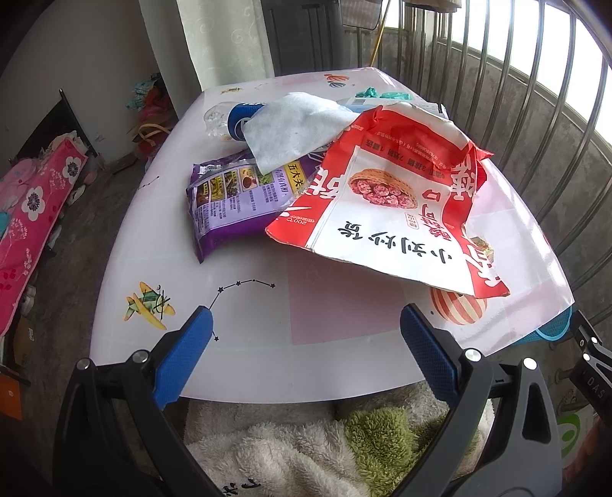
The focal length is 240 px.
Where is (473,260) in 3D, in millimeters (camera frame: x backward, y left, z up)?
(-146, -126, -12)

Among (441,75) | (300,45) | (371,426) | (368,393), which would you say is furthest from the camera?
(441,75)

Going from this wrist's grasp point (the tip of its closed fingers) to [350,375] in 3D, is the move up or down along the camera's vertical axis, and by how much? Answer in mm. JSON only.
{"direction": "down", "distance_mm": 60}

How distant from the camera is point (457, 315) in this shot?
16.2cm

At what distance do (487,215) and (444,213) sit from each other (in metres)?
0.07

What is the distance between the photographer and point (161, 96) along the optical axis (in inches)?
35.53

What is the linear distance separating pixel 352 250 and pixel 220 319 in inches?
4.95

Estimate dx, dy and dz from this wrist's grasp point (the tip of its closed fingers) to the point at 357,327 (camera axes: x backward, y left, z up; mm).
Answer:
(-39, -39, -29)

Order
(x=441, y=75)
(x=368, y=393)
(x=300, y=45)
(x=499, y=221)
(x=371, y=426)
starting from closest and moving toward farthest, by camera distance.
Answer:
1. (x=368, y=393)
2. (x=371, y=426)
3. (x=499, y=221)
4. (x=300, y=45)
5. (x=441, y=75)

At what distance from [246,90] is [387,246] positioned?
60.2cm

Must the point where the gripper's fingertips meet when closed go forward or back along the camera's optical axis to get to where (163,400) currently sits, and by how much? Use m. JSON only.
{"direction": "back", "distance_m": 0.077}

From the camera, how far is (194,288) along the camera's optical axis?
0.20 metres

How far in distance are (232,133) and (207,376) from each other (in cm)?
30.5

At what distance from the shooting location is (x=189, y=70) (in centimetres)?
60.1

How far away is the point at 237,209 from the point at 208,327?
13.6 cm

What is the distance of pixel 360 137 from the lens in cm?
21.5

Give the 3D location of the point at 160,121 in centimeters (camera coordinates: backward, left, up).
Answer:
(-90.3, 74.4, 62.3)

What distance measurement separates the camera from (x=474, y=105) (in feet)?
2.53

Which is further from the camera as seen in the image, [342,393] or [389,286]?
[389,286]

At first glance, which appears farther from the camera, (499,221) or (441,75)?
(441,75)

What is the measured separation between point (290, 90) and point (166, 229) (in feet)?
1.43

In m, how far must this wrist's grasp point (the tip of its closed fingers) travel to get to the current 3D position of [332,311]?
0.06

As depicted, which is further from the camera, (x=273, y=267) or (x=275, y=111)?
(x=275, y=111)

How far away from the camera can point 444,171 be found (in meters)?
0.20

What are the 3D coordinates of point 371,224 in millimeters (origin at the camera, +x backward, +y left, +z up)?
(-161, -46, 14)

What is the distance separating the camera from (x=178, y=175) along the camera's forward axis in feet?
1.02

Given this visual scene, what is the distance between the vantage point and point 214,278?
0.677ft
